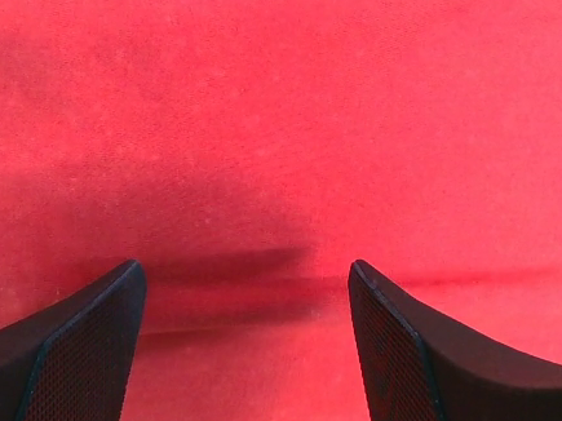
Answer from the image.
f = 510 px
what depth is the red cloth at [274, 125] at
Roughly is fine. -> Its depth is about 17 cm.
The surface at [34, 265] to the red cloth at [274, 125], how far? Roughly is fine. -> 9 cm
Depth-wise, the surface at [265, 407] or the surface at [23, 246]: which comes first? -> The surface at [23, 246] is nearer.
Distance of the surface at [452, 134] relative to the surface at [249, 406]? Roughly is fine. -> Straight line: 12 cm.
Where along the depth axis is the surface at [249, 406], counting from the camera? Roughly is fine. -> Approximately 18 cm.
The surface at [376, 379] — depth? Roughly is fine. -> I'd say 12 cm.
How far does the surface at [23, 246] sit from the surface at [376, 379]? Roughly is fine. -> Around 11 cm.
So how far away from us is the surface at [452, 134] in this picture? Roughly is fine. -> Roughly 19 cm from the viewpoint.
